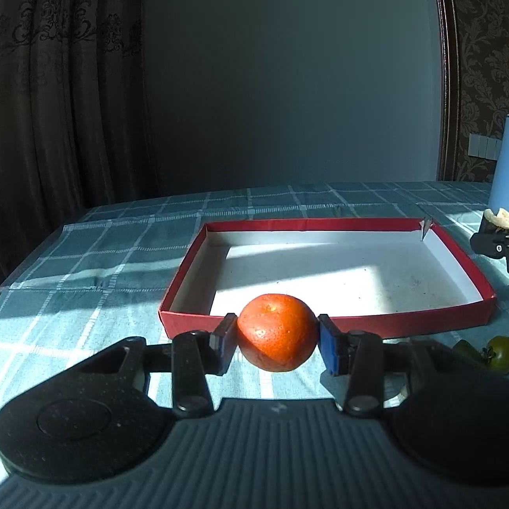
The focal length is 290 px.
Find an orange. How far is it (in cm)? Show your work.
Location: (278, 329)
Edges: (238, 332), (318, 332)
Span in the image = 318 - 238 = 80 px
Real span ~ 3.5 cm
Depth = focal length * real span / span in the image = 290 * 3.5 / 80 = 12.7 cm
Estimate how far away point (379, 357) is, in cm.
8.2
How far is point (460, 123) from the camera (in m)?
0.879
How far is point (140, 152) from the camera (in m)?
1.148
